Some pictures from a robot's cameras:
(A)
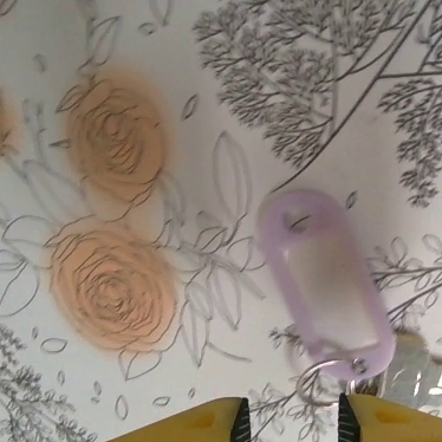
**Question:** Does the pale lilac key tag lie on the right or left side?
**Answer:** right

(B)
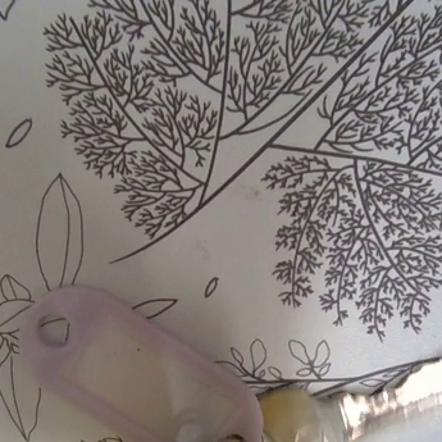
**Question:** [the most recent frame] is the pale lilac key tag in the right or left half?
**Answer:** left

